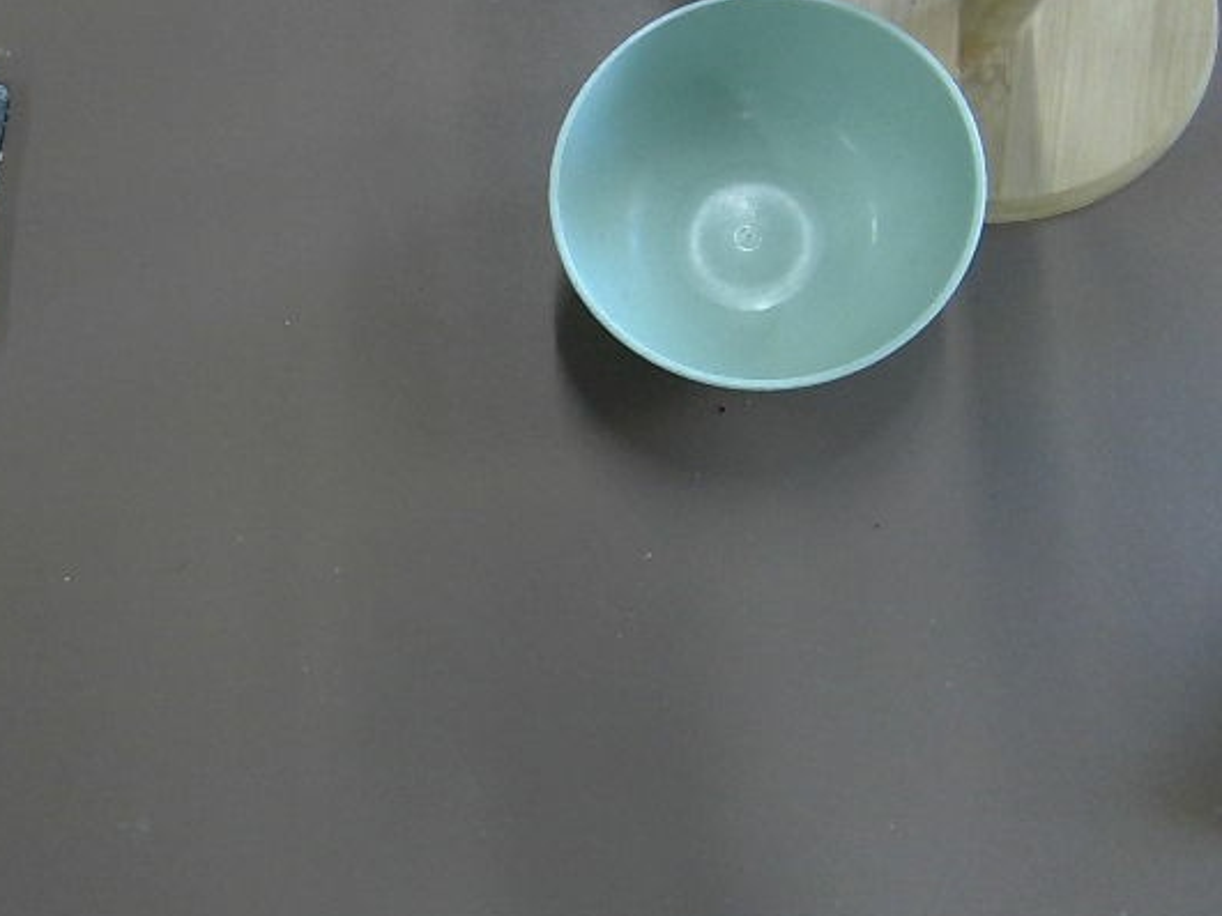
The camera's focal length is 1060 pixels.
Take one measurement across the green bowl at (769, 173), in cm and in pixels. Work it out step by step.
Actual size ≈ 13.4 cm
Opposite edges: (551, 189), (986, 189)
Size in the image = 986 - 551 = 435 px
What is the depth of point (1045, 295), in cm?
37.0
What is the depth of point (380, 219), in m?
0.419
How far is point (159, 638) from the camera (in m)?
0.400
